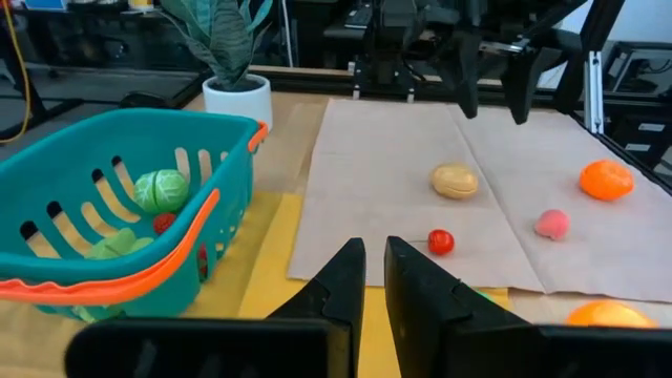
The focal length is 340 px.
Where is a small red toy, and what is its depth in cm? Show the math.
Position in the image: (439, 239)
Edge pixels: (427, 242), (454, 242)
Size in pixels = 454 − 427 = 27 px
Real size ≈ 2.4 cm
Depth = focal length × real size ÷ size in pixels = 340 × 2.4 ÷ 27 = 30.2 cm
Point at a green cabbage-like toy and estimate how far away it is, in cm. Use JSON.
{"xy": [162, 185], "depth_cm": 34.0}
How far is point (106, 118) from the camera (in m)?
0.33
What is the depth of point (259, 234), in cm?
34.1
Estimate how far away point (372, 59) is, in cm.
64.2
